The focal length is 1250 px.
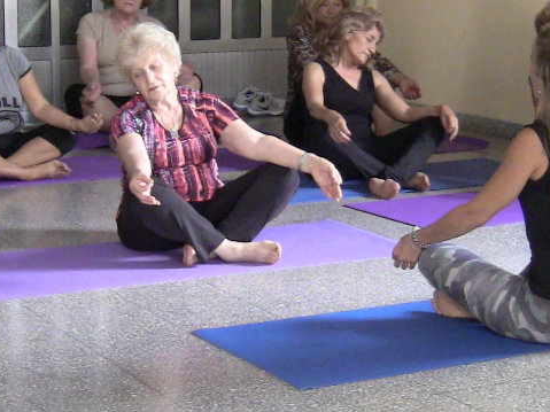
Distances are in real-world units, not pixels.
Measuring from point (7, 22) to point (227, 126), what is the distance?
356 centimetres

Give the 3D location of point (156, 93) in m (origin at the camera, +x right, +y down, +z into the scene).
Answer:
(-0.40, -0.38, 4.23)

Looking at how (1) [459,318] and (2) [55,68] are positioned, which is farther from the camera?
(2) [55,68]

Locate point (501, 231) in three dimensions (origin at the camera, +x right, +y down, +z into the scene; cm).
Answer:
(89, 10, 492)

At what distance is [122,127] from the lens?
4.22 metres

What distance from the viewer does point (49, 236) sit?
4740mm

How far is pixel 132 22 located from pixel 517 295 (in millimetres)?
4516

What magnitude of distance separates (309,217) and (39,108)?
1.45m

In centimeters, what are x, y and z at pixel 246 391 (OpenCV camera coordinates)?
(-7, 45, 305)

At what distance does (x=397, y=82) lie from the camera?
248 inches

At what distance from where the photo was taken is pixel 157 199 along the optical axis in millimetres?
4141

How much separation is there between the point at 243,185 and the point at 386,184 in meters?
1.26

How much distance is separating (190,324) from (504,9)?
14.0 feet

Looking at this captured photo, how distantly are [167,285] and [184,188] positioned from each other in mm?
494

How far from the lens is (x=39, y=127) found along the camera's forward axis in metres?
5.90

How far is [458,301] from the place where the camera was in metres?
3.52

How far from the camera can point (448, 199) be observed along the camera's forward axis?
5554mm

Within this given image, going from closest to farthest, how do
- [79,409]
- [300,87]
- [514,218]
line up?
[79,409], [514,218], [300,87]

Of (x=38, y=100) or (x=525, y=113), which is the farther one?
(x=525, y=113)

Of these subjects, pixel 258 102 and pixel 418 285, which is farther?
pixel 258 102

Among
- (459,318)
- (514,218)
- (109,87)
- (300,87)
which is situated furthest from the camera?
(109,87)

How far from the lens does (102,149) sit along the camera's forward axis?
6.84 m

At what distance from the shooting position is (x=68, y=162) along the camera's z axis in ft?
20.9
